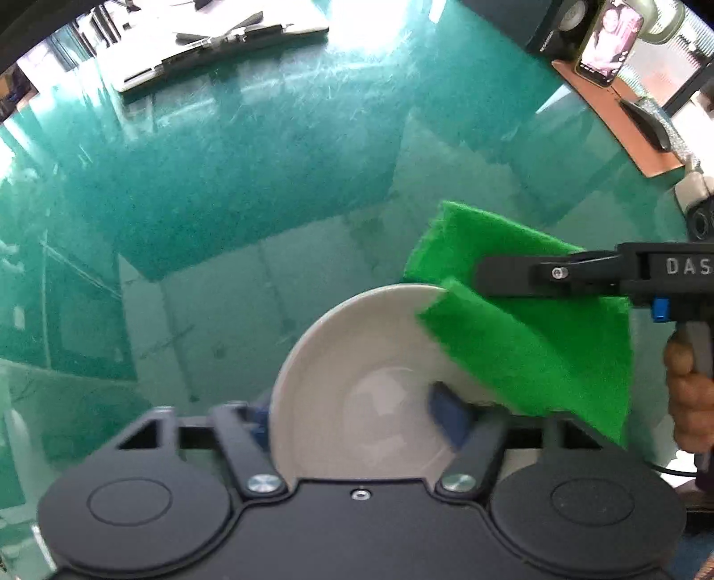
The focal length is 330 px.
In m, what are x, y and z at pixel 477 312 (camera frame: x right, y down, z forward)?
(0.044, 0.002, 0.123)

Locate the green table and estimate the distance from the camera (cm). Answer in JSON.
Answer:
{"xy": [267, 201], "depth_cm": 19.7}

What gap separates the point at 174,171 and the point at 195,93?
9.5 cm

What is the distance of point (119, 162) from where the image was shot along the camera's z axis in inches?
7.63

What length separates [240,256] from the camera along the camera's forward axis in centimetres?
18.5

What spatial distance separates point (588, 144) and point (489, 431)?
353 mm

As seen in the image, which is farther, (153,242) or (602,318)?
(153,242)

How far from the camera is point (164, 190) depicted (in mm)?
191

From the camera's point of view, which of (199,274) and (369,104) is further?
(369,104)

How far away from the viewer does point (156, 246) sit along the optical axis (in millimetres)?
180

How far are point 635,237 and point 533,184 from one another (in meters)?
0.133

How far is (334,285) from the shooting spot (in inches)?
7.37

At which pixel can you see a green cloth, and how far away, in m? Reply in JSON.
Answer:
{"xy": [536, 339], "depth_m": 0.122}

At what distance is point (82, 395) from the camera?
0.147 m

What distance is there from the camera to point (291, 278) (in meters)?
0.185

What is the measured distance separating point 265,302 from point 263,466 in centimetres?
12.5

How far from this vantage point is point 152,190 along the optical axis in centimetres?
19.0

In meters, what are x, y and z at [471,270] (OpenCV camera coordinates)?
(0.047, -0.017, 0.139)

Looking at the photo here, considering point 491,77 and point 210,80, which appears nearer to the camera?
point 210,80
